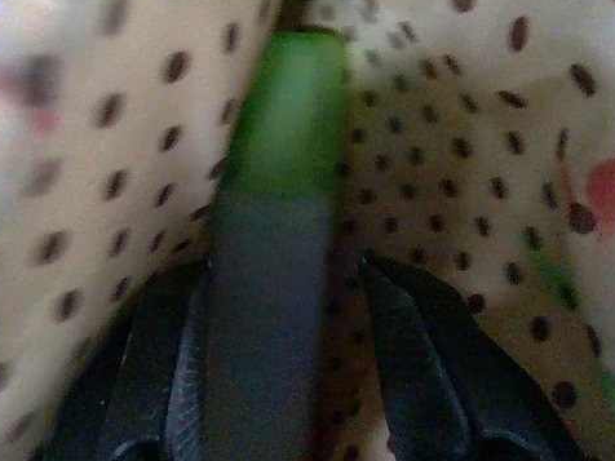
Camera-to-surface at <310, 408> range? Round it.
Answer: 11 cm
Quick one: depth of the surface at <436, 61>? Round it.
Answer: 10 cm
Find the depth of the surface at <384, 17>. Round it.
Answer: 11 cm
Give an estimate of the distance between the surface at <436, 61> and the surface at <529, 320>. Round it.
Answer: 5 cm
